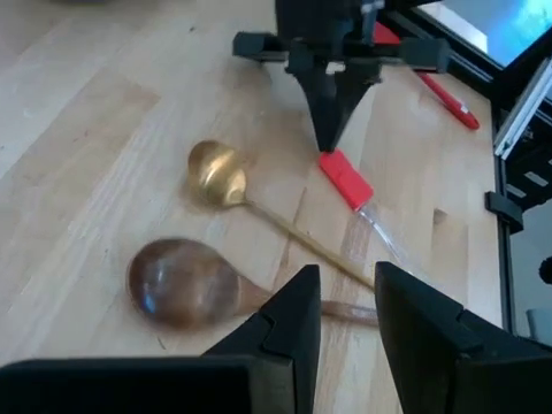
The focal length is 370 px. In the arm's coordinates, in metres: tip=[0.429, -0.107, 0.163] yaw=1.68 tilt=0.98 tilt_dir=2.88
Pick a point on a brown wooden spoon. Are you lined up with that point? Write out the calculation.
Brown wooden spoon: pixel (190, 291)
Going straight down, the gripper lands at: (204, 359)
Error right in the picture: about -0.019 m
Error up in the picture: about 0.034 m
Picture right, in the arm's axes = (cos(yaw), sin(yaw)) = (cos(1.68), sin(1.68)) = (-0.109, 0.994)
Picture up, in the arm's axes = (-sin(yaw), cos(yaw)) = (-0.994, -0.109)
Move = error right * picture right + error up * picture up = -0.019 * (-0.109, 0.994) + 0.034 * (-0.994, -0.109) = (-0.032, -0.023) m
Goal = tip + move = (0.429, -0.107) + (-0.032, -0.023) = (0.397, -0.130) m
Length of the move = sqrt((-0.032)^2 + (-0.023)^2) = 0.039 m
Lined up (within 0.02 m)? 0.039 >= 0.02, so no
